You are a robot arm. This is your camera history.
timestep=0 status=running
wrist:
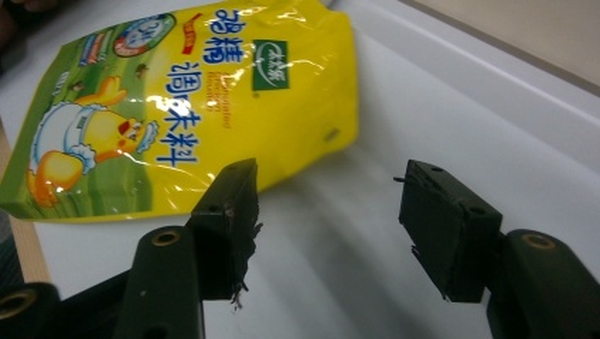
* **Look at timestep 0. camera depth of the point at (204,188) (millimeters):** 152
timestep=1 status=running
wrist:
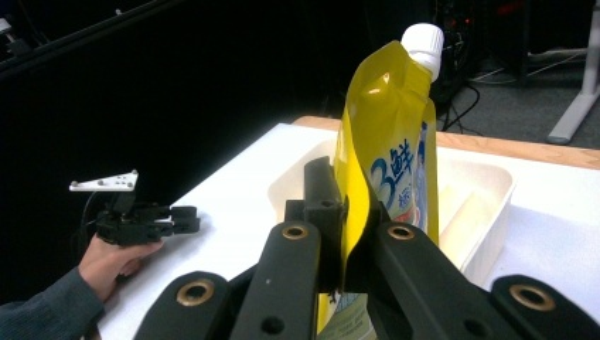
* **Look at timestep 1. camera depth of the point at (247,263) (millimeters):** 418
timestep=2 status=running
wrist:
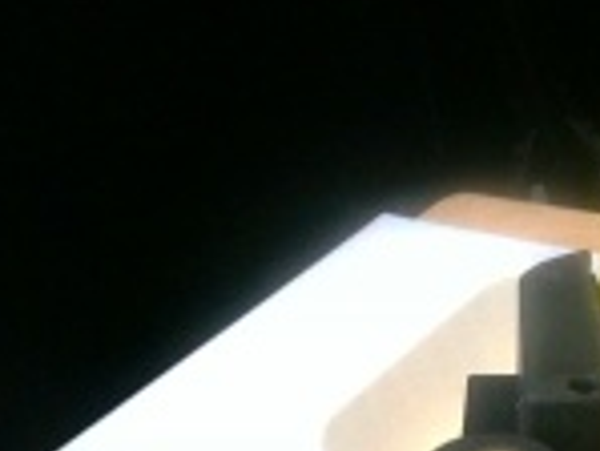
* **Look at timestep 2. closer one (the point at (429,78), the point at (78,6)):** point at (78,6)
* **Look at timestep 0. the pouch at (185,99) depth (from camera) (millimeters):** 163
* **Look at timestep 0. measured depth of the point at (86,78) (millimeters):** 185
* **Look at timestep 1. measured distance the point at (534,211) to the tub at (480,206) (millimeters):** 70
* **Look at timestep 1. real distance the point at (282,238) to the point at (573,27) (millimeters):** 2296
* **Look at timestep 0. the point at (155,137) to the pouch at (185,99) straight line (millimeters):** 25
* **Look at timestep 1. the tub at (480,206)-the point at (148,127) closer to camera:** tub at (480,206)
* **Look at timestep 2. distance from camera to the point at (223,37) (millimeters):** 1277
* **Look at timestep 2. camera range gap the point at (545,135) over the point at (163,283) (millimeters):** 307
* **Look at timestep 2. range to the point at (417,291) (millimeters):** 601
